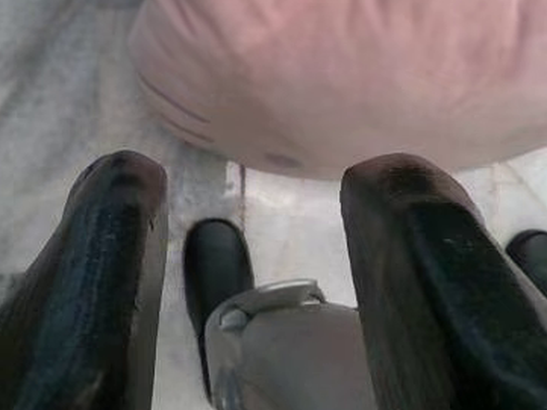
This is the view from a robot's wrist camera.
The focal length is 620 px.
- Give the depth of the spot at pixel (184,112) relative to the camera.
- That's 48.1 cm.
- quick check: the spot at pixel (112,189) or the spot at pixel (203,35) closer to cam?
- The spot at pixel (112,189) is nearer the lens.
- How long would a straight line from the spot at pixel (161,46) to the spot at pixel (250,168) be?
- About 26.2 cm.
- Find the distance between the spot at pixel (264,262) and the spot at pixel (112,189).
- Estimated: 58.3 cm.
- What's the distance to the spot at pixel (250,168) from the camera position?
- Maybe 64.9 cm.
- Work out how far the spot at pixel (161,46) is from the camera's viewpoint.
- Estimated at 40.1 cm.
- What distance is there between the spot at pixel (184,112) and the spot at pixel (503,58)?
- I'd say 23.6 cm.
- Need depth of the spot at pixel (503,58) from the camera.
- Depth: 36.6 cm.
